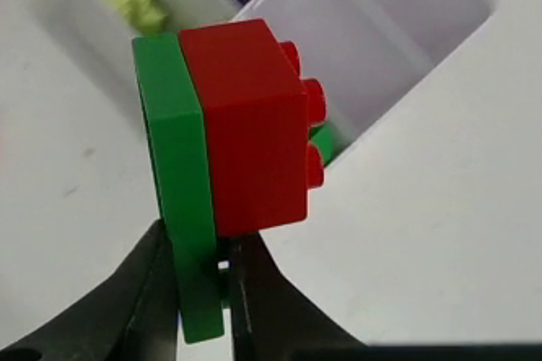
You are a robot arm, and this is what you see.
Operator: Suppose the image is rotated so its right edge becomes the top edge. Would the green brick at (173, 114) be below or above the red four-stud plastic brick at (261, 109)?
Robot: below
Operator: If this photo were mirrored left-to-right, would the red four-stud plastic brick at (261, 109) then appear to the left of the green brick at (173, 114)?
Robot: yes
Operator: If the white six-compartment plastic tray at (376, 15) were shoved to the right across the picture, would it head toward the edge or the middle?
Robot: the edge
